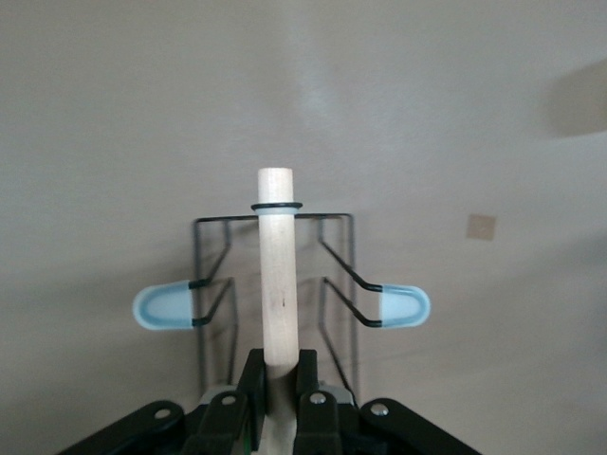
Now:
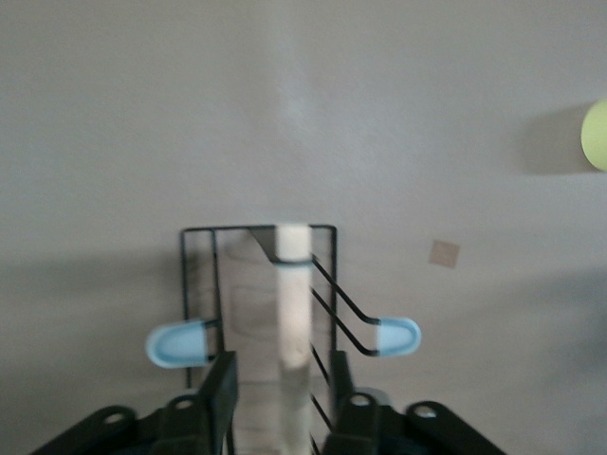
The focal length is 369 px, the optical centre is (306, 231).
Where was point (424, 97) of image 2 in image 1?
[445, 71]
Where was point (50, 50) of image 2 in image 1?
[77, 70]
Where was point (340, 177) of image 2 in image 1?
[370, 162]
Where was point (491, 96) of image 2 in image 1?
[514, 62]
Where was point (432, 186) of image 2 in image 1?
[462, 160]
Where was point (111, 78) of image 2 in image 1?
[137, 89]
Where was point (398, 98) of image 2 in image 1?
[420, 75]
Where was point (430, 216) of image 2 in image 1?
[463, 191]
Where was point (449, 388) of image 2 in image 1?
[498, 360]
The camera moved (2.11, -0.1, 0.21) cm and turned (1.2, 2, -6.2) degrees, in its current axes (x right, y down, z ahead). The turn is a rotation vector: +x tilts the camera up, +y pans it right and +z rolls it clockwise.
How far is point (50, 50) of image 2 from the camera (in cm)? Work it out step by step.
Match in image 1: (77, 70)
Lens distortion: small
With the camera's turn undone = (77, 70) rotated by (-1.2, -2, 6.2) degrees = (80, 51)
Shift in x = 80 − 50 = 30 px
Pixels from centre = 80 − 306 = -226 px
Depth = (focal length × move right − pixels from centre × move ahead) / shift = (369 × 2.11 − (-226) × 0.21) / 30 = (778.59 − (-47.46)) / 30 = 826.05 / 30 = 27.5 cm
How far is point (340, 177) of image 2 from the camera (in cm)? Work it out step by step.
Match in image 1: (370, 162)
Lens distortion: small
With the camera's turn undone = (370, 162) rotated by (-1.2, -2, 6.2) degrees = (363, 177)
Shift in x = 363 − 340 = 23 px
Pixels from centre = 363 − 306 = 57 px
Depth = (focal length × move right − pixels from centre × move ahead) / shift = (369 × 2.11 − 57 × 0.21) / 23 = (778.59 − 11.97) / 23 = 766.62 / 23 = 33.3 cm
